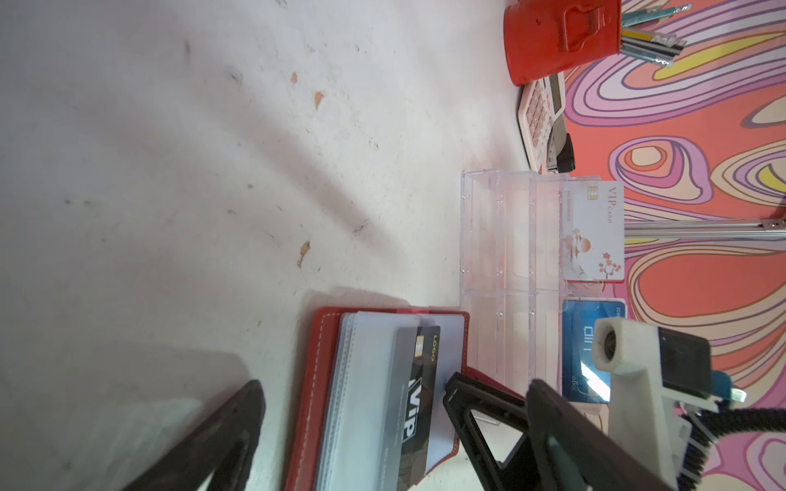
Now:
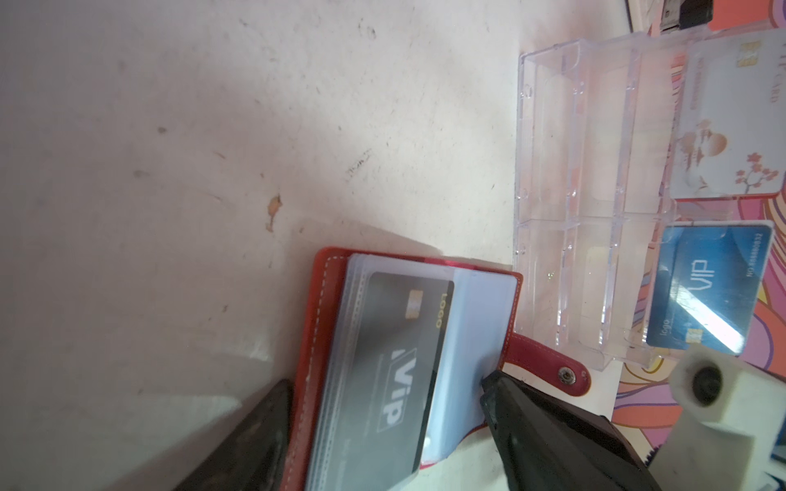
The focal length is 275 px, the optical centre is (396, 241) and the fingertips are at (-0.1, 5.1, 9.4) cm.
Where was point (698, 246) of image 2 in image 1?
[585, 316]
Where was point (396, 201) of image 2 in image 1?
[382, 259]
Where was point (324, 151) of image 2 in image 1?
[340, 216]
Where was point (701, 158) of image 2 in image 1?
[578, 253]
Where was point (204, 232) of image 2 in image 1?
[259, 260]
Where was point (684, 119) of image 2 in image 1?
[564, 227]
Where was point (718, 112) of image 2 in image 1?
[582, 225]
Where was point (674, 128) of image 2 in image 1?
[560, 232]
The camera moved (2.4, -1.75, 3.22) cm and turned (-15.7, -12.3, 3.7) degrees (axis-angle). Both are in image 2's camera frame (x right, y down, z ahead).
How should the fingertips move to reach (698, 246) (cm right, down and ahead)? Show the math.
Match in image 1: (585, 316)
Lens distortion: small, but non-square pixels can throw off triangulation
Depth by eye ≈ 19.2 cm
Right of the camera = (x − centre x) × depth / focal length = (698 − 396) × 19.2 / 275 = 21.1 cm
Down from the camera = (y − centre y) × depth / focal length = (246 − 241) × 19.2 / 275 = 0.3 cm
From the fingertips = (right, down, depth) − fingertips = (21.1, 0.3, 19.2) − (-0.1, 5.1, 9.4) = (21.2, -4.8, 9.8) cm
Would closing now pinch that exact spot? no
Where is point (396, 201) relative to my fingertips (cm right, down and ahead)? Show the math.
Match in image 1: (382, 259)
Lens distortion: small
Without the rotation = (382, 259) rotated by (15.7, 12.3, -3.7) degrees = (441, 181)
Disparity in x = 441 − 396 = 45 px
Pixels from centre = 441 − 396 = 45 px
Depth = (focal length × move right − pixels from centre × move ahead) / disparity = (275 × 2.4 − 45 × 3.22) / 45 = (660 − 144.9) / 45 = 515.1 / 45 = 11.4 cm
Right of the camera ≈ 0.0 cm
Down from the camera ≈ -1.5 cm
From the fingertips = (right, down, depth) − fingertips = (0.0, -1.5, 11.4) − (-0.1, 5.1, 9.4) = (0.1, -6.6, 2.0) cm
Would closing now pinch that exact spot? no
